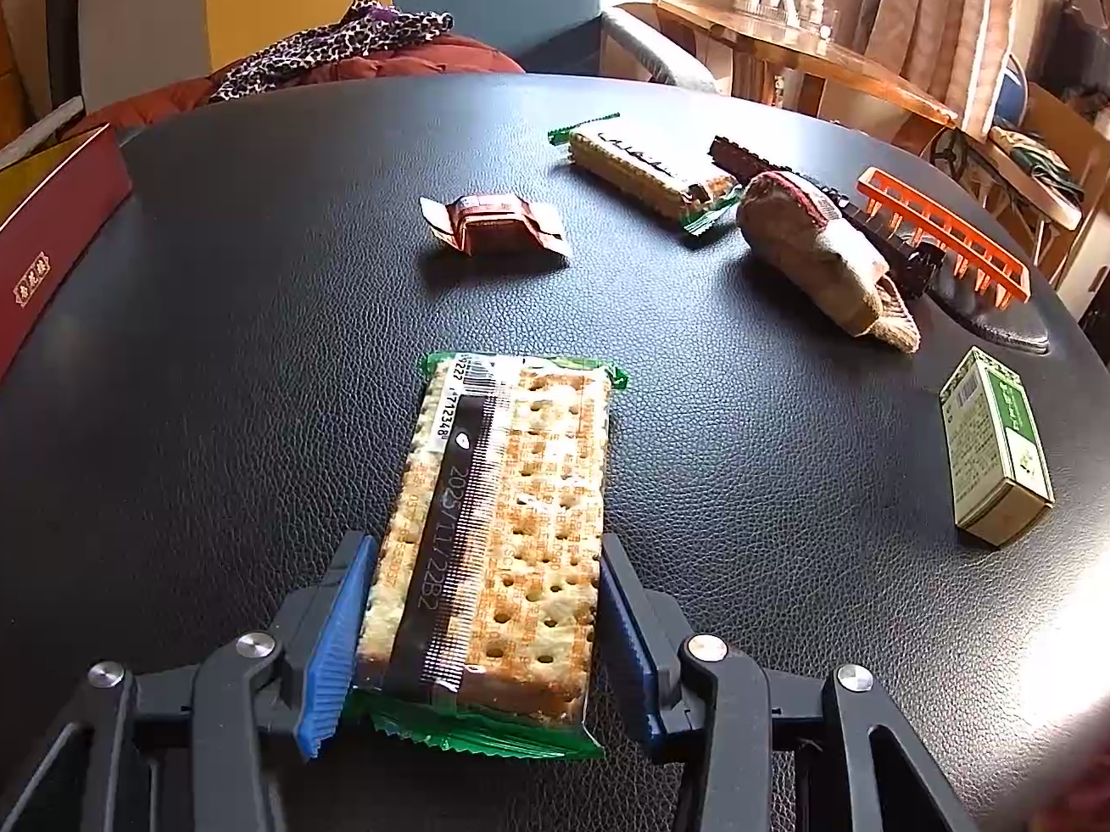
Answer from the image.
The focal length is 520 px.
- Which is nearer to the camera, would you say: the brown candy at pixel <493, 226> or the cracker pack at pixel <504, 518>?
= cracker pack
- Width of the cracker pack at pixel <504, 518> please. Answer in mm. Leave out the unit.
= 47
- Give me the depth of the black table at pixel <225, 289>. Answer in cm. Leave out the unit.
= 20.4
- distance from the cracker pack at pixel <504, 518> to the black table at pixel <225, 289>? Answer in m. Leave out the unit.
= 0.166
